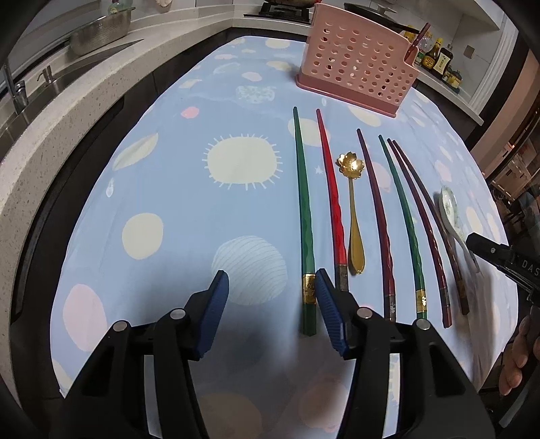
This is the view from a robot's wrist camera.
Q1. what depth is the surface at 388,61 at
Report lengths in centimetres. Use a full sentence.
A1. The z-distance from the camera to the surface at 388,61 is 19.9 cm.

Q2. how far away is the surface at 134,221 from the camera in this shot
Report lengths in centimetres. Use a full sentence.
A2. Along the camera's viewing axis, the surface at 134,221 is 12.9 cm out.

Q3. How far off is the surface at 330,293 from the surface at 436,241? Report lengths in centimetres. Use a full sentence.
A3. The straight-line distance between the surface at 436,241 and the surface at 330,293 is 16.0 cm.

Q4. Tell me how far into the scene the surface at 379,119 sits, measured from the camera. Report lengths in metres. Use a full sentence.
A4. From the viewpoint of this photo, the surface at 379,119 is 0.264 m away.

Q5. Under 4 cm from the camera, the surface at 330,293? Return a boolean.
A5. False

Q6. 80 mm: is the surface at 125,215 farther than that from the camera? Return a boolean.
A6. True

